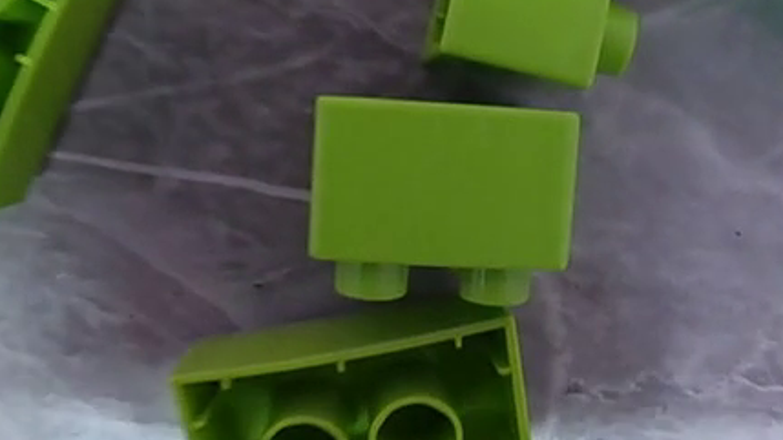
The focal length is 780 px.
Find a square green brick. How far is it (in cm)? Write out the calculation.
Pixel: (422, 185)
Endpoints: (312, 195), (571, 211)
Size in the image = √((571 - 312)² + (211 - 195)²) = 259 px
Actual size ≈ 3.1 cm
Distance from the camera = focal length · actual size / size in the image = 780 · 3.1 / 259 = 9.3 cm
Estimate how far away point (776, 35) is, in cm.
11.8
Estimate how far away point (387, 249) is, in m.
0.090
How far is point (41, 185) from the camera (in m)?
0.122
